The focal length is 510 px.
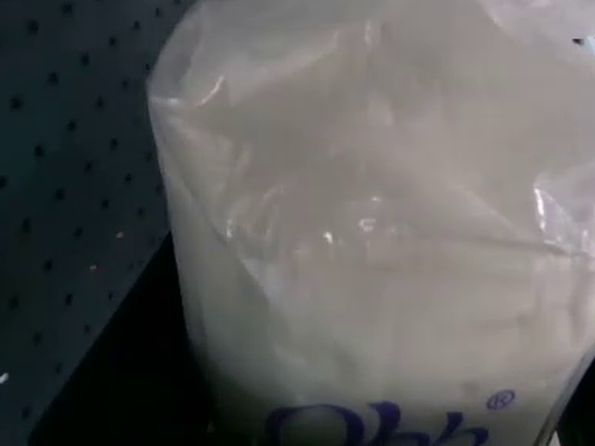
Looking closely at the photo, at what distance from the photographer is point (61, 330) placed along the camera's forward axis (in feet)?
0.92

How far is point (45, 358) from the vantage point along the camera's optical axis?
10.65 inches

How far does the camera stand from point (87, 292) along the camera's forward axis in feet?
0.97

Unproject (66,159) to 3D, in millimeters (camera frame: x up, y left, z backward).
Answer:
(33, 120, -272)

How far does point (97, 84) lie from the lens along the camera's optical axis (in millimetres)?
287

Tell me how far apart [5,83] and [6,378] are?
13.7 centimetres

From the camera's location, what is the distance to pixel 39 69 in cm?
25.1

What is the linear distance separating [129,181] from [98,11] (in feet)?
0.32

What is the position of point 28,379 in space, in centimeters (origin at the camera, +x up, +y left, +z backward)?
(-7.8, 13.2, -26.2)

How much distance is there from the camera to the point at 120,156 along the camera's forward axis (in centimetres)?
31.1

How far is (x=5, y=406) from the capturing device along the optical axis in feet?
0.82

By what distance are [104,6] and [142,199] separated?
0.12 metres

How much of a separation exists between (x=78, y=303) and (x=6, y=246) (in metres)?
0.06

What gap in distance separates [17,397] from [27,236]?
0.256ft

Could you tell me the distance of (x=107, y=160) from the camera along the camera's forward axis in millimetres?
302

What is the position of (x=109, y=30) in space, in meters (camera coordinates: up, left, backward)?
(0.109, 0.106, -0.293)

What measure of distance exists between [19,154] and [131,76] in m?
0.09

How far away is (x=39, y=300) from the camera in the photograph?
0.866 ft
